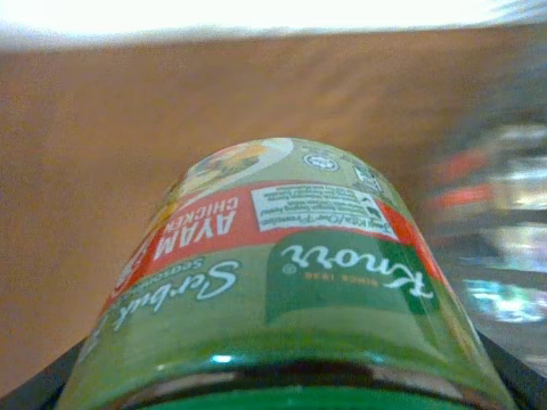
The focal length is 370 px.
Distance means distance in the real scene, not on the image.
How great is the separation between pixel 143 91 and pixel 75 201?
140 mm

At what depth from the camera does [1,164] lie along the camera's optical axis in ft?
1.36

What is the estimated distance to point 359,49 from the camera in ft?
1.41

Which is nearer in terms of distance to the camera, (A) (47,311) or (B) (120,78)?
(A) (47,311)

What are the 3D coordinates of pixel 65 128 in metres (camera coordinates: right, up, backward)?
(-0.227, 0.084, -0.420)

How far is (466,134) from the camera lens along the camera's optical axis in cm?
41.1

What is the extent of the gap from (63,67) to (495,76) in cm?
50.0

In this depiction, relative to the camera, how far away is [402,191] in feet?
1.34

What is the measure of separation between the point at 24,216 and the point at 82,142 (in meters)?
0.10

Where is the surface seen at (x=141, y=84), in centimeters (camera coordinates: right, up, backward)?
(-14.7, 13.5, -42.5)

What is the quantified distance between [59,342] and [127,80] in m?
0.29

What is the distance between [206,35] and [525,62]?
381 millimetres

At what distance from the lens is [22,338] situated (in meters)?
0.39

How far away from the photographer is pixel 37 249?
1.327 feet

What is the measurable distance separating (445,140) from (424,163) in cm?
3.7

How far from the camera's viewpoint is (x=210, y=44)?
430mm

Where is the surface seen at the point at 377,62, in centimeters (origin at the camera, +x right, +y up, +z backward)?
(12.3, 16.8, -42.6)

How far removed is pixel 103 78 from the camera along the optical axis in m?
0.43

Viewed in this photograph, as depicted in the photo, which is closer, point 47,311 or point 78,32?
point 47,311

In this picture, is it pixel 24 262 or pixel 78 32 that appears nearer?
pixel 24 262

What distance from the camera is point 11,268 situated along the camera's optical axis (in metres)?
0.40
